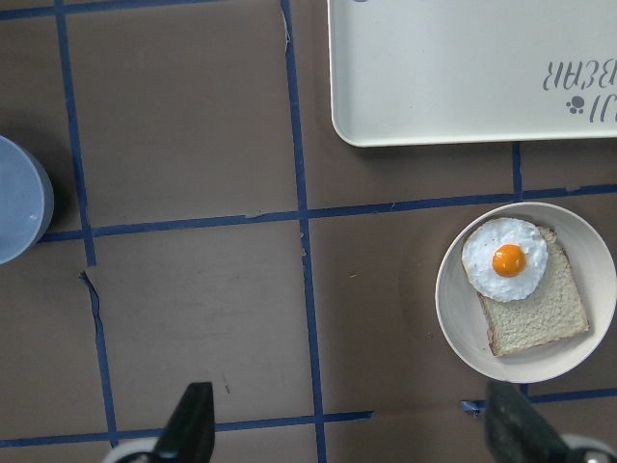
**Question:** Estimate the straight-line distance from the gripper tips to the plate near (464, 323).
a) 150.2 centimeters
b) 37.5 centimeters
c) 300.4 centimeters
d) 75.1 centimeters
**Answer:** b)

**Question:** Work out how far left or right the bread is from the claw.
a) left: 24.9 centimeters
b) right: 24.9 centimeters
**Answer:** b)

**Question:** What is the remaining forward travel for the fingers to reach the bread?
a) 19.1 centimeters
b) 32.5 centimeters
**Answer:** b)

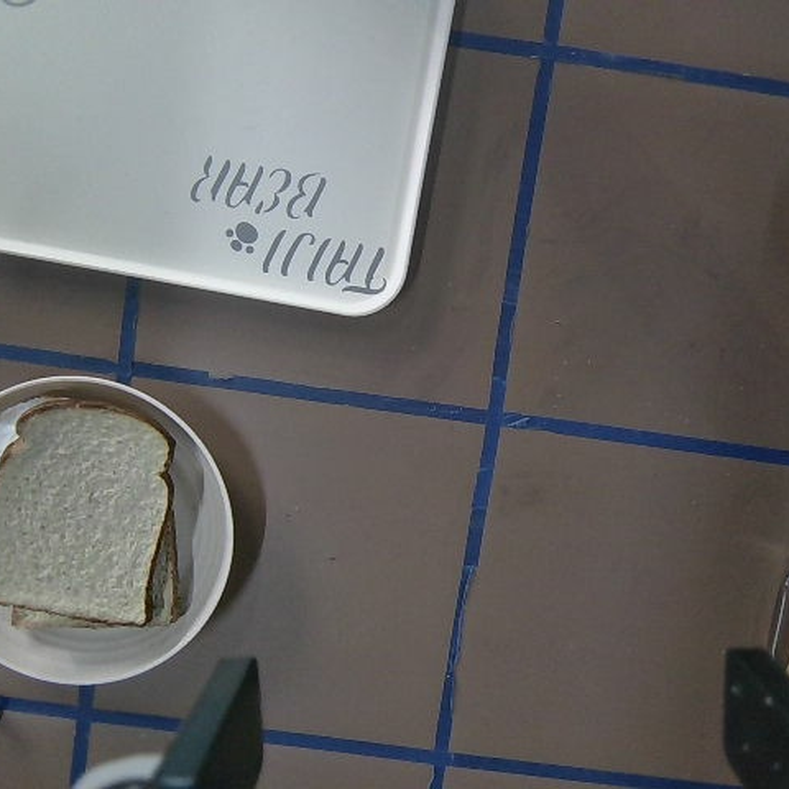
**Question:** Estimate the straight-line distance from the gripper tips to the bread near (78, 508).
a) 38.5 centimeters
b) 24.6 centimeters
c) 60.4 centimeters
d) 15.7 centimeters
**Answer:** a)

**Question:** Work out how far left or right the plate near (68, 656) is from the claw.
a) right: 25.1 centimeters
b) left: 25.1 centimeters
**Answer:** b)

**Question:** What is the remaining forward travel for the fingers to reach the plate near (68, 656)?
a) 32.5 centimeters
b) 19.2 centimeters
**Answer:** a)

